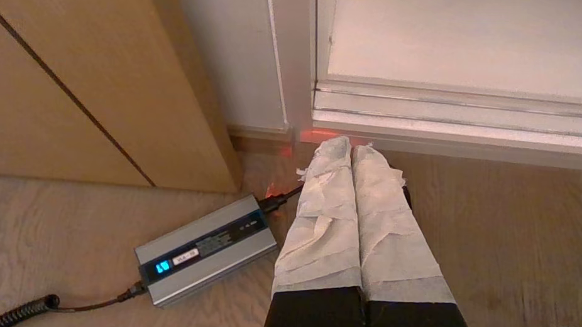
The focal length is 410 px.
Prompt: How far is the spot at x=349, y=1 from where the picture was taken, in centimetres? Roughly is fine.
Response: 88 centimetres

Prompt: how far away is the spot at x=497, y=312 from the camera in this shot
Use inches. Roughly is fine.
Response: 26 inches

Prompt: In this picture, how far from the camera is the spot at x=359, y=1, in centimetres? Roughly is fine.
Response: 88 centimetres

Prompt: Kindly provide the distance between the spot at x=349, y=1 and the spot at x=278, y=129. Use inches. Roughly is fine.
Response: 13 inches

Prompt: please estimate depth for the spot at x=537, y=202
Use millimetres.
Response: 747 millimetres

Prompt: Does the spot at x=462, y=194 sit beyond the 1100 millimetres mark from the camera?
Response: nope

